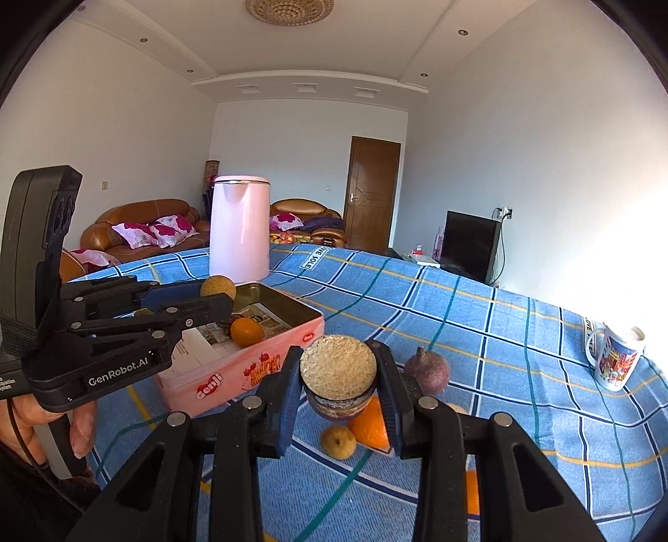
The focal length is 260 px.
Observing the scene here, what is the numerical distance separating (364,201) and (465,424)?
4.583 metres

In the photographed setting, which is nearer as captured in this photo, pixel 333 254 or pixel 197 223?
pixel 333 254

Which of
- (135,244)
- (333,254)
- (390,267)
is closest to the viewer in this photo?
(390,267)

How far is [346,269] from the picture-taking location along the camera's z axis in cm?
53.8

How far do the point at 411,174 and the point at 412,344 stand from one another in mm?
3947

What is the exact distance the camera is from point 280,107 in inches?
143.48

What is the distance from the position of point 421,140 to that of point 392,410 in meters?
4.002

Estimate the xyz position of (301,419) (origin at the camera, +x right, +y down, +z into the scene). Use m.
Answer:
(-0.031, 0.114, 0.199)

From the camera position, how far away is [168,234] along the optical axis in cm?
217.3

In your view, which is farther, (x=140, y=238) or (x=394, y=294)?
(x=140, y=238)

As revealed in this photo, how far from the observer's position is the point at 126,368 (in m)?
0.078

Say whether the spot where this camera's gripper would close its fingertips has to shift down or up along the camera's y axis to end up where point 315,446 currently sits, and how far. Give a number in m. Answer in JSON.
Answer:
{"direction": "down", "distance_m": 0.089}

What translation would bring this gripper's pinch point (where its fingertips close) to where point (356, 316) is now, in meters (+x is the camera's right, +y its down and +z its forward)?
(0.029, 0.010, 0.279)

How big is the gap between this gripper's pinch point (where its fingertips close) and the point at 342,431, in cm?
8.0

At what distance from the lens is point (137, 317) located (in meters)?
0.104

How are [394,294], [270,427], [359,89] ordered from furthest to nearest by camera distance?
[359,89]
[394,294]
[270,427]

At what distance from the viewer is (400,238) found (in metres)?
4.153

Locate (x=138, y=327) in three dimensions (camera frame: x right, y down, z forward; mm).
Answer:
(-100, 20, 100)

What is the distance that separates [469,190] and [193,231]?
3054 mm

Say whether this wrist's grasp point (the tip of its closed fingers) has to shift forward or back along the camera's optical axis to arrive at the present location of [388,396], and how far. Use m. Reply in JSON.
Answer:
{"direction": "back", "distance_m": 0.047}

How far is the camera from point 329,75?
9.026ft

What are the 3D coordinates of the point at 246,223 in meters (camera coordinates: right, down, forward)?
(-0.177, -0.125, 0.470)

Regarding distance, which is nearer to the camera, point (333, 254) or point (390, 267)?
point (390, 267)

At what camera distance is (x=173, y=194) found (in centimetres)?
310.4

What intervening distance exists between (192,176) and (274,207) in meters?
1.565

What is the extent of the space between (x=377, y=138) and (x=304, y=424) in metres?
4.702

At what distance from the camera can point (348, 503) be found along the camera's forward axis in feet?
0.418
